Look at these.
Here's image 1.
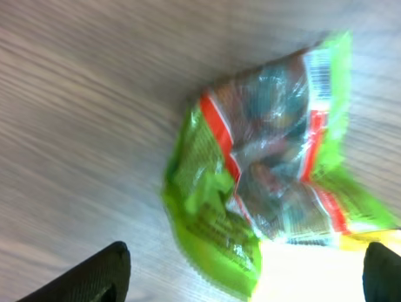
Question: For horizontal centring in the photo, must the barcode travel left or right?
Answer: left

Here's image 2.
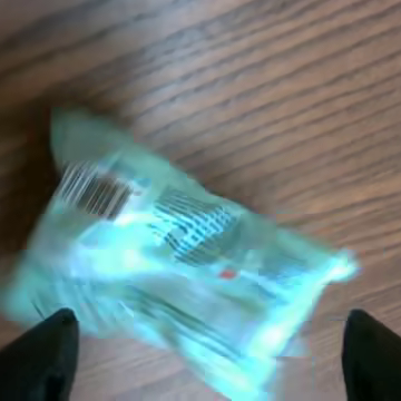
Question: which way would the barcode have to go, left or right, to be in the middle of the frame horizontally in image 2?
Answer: right

